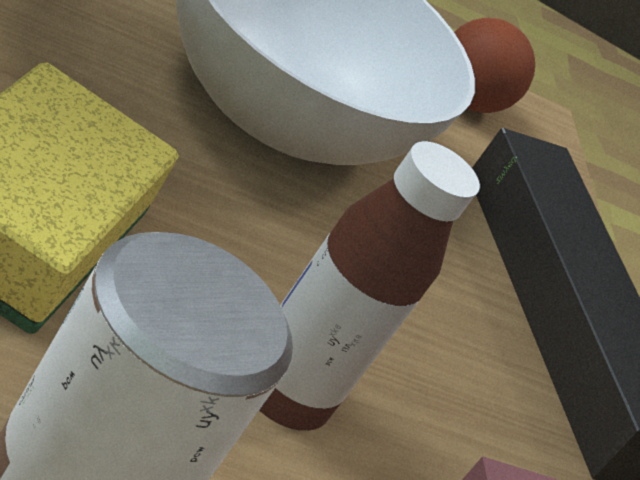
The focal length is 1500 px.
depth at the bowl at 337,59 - 33.0 inches
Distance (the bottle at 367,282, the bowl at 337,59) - 11.4 inches
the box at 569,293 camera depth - 29.3 inches
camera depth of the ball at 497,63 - 34.2 inches
